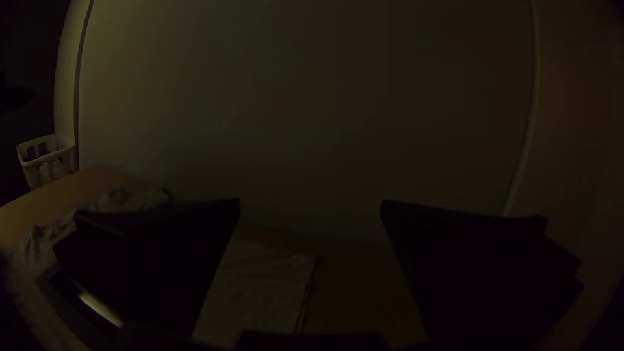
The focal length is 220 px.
Question: quick check: the spot at pixel <400, 153> or the t-shirt @ <260, 286> closer to cam? Reply in plain English.
Answer: I'd say the t-shirt @ <260, 286>.

Question: Between the spot at pixel <400, 153> and the t-shirt @ <260, 286>, how far is it? Give it in mm. Reply in plain English.
Answer: That's roughly 399 mm.

Question: I need the actual distance from the spot at pixel <212, 308> to the spot at pixel <396, 309>, not the on-screen one. Give it in mm. Reply in plain English.
Answer: approx 319 mm

Question: Find the distance between the spot at pixel <302, 284> and the camera. Give it in mm. Reply in plain English.
Answer: Maybe 362 mm.

Question: How much distance lies between the spot at pixel <452, 145> and the spot at pixel <302, 284>, point to point? Give it in mm. Reply in plain English.
Answer: Approximately 446 mm.

Question: Along the viewing direction, how far away is the spot at pixel <389, 194>? Give it in mm. Reply in plain English.
Answer: The depth is 499 mm.

Question: How far into the scene is the spot at pixel <396, 309>, counting from the camera? Give it in mm. Reply in plain English.
Answer: Depth: 307 mm.

